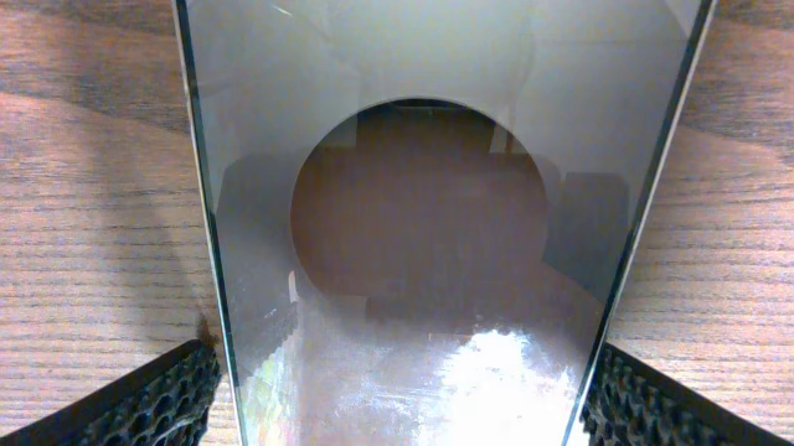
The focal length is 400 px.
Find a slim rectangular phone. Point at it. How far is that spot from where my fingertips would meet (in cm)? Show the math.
Where the fingertips would meet: at (396, 365), depth: about 9.5 cm
Slim rectangular phone: at (431, 135), depth: about 6.8 cm
Ahead = object depth - fingertip depth = 6.8 - 9.5 = -2.7 cm
Right of the fingertips: about 0.6 cm
Down from the fingertips: about -4.9 cm
Distance = sqrt(ahead^2 + right^2 + down^2) = sqrt((-2.7)^2 + 0.6^2 + (-4.9)^2) = 5.6 cm
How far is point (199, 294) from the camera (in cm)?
8.8
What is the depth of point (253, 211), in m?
0.07
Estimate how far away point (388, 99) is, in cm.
6.6
